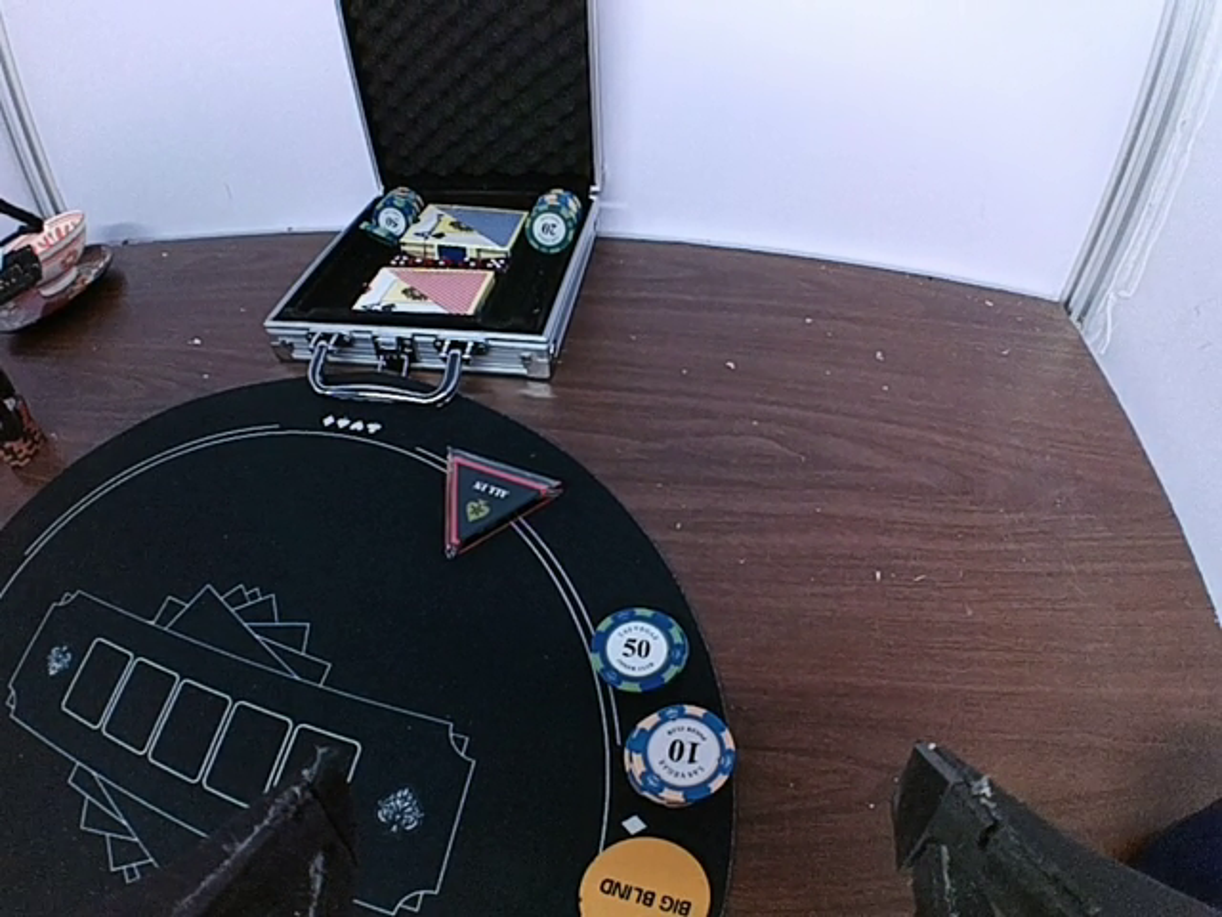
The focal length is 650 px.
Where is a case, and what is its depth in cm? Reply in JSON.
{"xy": [478, 90], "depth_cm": 45.2}
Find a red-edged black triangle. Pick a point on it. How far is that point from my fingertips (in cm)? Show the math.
Where the fingertips would meet: pixel (630, 799), depth ≈ 9.2 cm
Red-edged black triangle: pixel (489, 495), depth ≈ 33.2 cm
Ahead = object depth - fingertip depth = 33.2 - 9.2 = 24.0 cm
Right of the fingertips ≈ -6.9 cm
Down from the fingertips ≈ -3.2 cm
Total distance = √(ahead² + right² + down²) = √(24.0² + (-6.9)² + (-3.2)²) = 25.2 cm
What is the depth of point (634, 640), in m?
0.27
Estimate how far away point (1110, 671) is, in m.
0.26
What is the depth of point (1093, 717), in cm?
24.6
